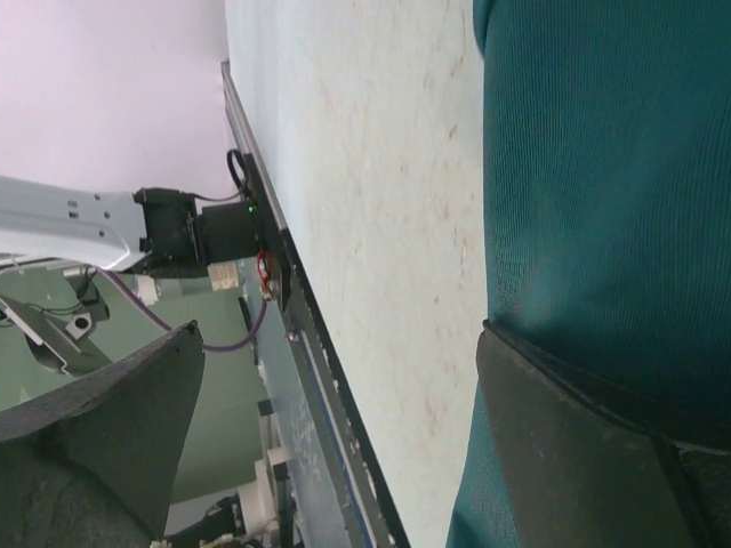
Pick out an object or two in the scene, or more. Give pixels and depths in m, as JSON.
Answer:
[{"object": "napkin", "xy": [643, 172], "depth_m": 0.093}]

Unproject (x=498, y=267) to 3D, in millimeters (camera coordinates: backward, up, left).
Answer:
(-136, 2, -36)

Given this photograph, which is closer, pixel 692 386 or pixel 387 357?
pixel 692 386

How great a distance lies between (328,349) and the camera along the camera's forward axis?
1.262 feet

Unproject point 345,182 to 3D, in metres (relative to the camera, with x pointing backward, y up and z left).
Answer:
(-0.264, 0.049, 0.011)

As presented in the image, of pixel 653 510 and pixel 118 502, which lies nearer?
pixel 653 510

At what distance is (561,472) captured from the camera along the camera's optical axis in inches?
3.68

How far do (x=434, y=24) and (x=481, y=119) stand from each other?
3.8cm

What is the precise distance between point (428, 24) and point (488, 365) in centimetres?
10.7

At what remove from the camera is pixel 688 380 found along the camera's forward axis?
0.302 ft

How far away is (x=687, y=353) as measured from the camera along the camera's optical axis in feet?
0.300

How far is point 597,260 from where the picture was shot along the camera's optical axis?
0.106 meters

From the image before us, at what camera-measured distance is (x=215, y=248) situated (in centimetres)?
50.5

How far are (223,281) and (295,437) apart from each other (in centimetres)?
37.5

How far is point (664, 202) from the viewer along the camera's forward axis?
0.294 feet

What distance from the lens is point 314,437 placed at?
499 millimetres

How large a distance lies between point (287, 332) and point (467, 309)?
0.342 meters
